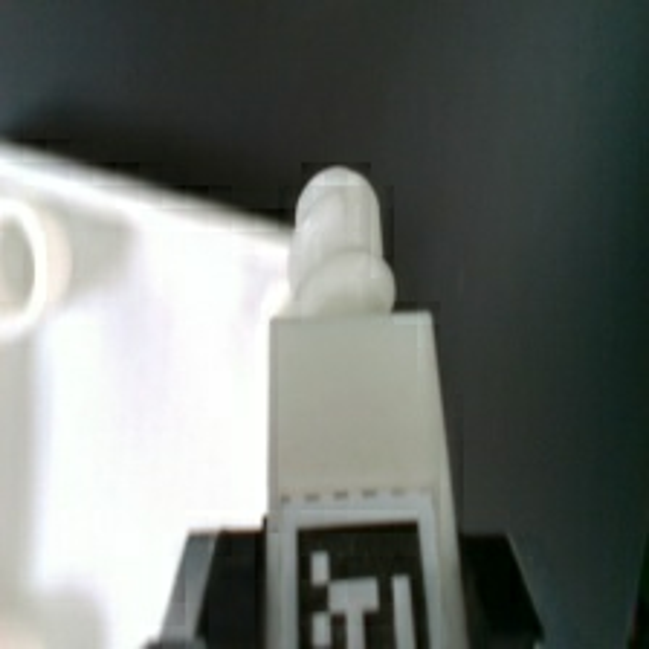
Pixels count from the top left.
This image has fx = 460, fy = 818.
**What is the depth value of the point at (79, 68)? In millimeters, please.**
196

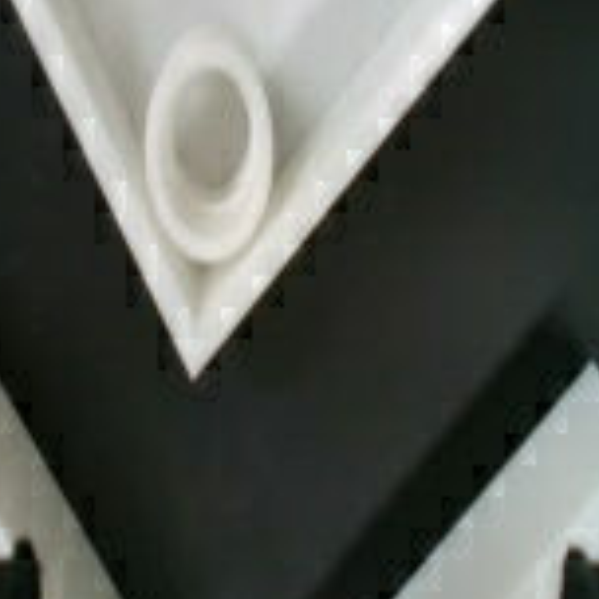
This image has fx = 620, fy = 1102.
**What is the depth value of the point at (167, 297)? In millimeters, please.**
159

